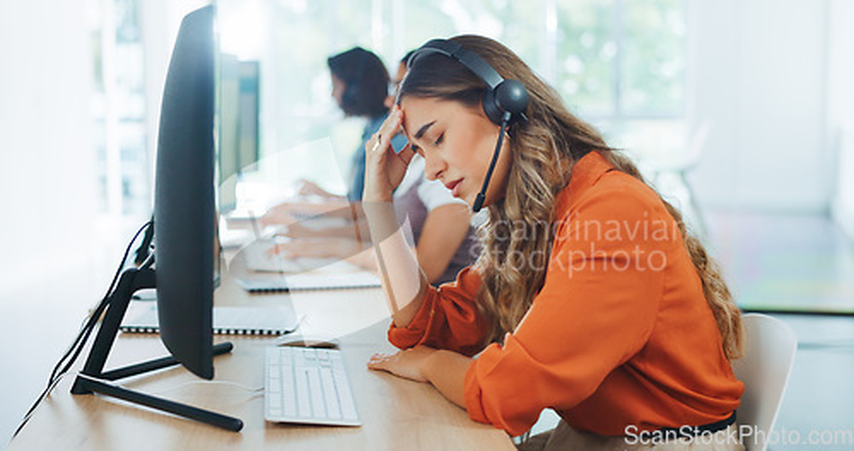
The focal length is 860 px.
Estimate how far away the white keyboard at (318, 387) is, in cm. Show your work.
Endpoints: (263, 388), (351, 388)
True size ≈ 10.9 cm
Size in the image = 351 - 263 = 88 px
Distance = focal length × true size / size in the image = 860 × 10.9 / 88 = 106.5 cm
